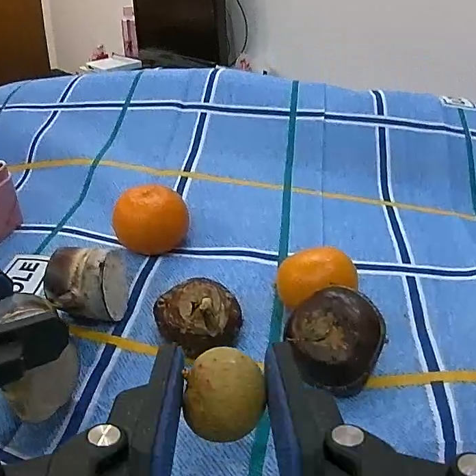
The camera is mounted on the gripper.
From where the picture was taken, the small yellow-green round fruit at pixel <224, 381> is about 10.8 centimeters away.
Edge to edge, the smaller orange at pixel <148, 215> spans 4.7 centimeters.
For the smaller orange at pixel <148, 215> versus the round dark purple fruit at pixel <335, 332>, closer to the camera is the round dark purple fruit.
